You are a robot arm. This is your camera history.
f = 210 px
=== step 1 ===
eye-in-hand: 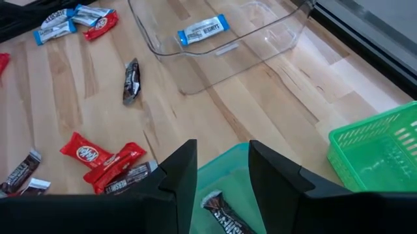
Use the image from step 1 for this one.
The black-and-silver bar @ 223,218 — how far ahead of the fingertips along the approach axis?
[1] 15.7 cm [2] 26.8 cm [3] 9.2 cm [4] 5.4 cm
3
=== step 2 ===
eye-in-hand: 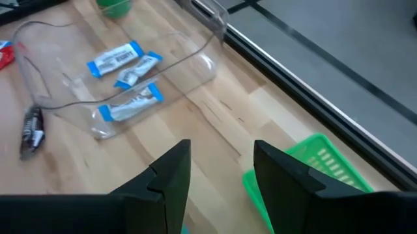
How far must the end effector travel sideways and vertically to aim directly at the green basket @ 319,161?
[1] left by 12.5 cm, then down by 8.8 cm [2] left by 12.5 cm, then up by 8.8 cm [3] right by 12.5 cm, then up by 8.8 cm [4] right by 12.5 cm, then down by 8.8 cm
4
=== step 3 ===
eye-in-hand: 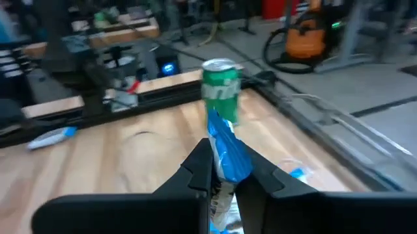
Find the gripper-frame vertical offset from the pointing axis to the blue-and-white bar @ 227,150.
up by 1.4 cm
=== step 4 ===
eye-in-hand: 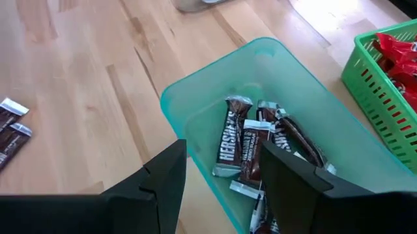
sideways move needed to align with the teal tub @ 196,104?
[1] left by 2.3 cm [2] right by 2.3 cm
1
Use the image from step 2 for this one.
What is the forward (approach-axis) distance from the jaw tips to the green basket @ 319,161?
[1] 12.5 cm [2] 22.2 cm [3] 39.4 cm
1
